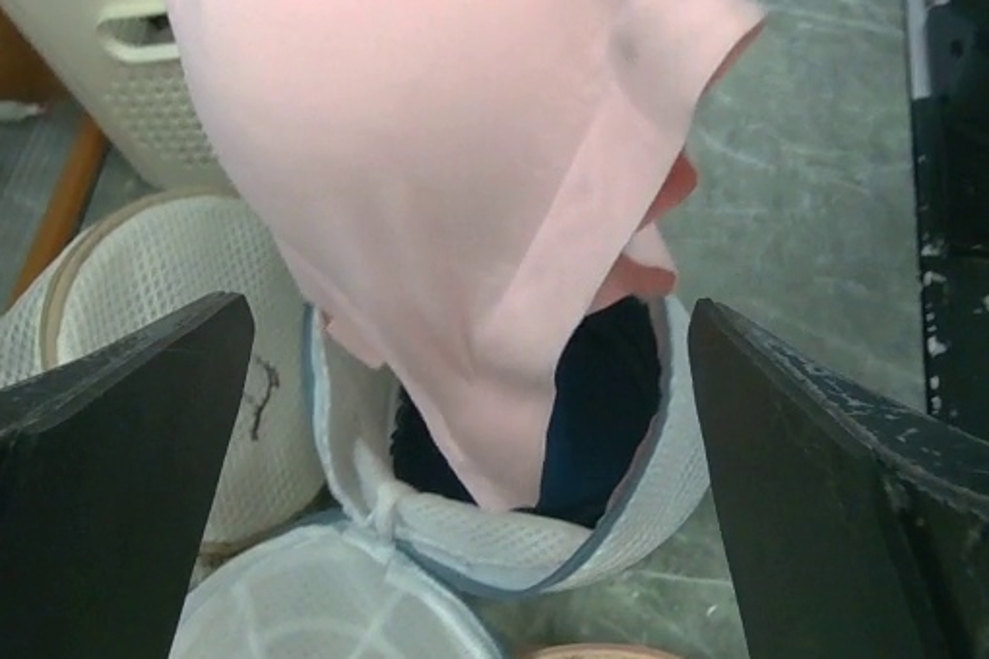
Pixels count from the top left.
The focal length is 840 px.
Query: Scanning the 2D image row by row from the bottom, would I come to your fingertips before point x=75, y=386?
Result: no
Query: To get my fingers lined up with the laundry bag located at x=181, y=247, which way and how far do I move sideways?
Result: 13.5 cm left
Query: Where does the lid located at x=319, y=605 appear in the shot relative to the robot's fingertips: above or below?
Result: below
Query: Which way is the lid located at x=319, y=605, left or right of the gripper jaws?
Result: left
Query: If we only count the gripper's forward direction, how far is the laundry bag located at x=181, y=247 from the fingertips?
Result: approx. 13.8 cm
